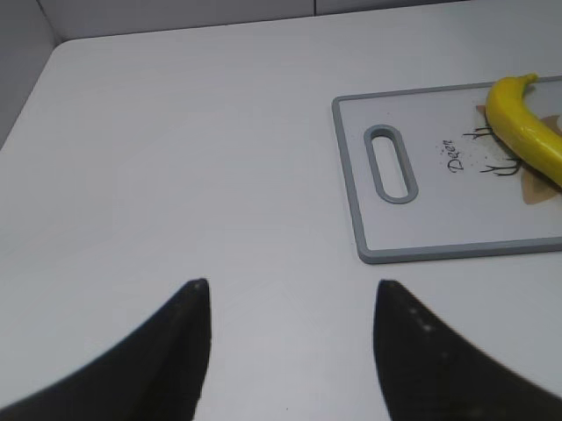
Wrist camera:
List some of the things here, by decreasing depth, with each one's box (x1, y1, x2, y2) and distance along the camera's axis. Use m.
- yellow banana: [486, 74, 562, 186], 0.429 m
- gray cutting board: [333, 77, 562, 264], 0.406 m

